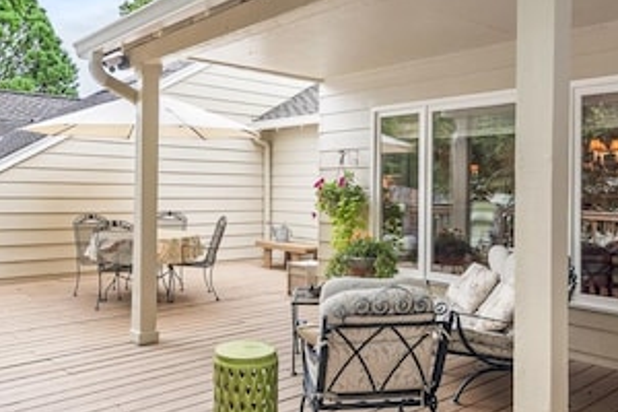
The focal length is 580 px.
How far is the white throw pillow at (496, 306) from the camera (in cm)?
380.7
